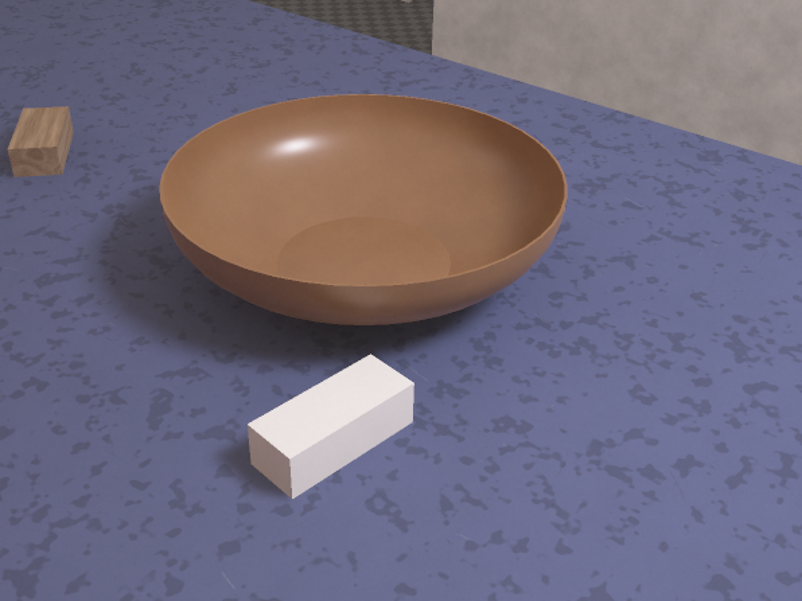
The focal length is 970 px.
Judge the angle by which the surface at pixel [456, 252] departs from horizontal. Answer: 22°
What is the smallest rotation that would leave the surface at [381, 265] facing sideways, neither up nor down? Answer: 90°
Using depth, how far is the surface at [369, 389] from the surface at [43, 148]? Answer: 31.4 centimetres
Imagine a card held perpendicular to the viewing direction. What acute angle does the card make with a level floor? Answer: 55°
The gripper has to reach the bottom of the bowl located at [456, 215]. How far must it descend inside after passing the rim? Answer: 5.3 centimetres
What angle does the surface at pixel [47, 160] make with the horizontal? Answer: 90°
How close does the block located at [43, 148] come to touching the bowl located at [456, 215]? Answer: 11.9 centimetres
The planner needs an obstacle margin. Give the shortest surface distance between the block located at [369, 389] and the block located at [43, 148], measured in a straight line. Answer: 29.1 centimetres
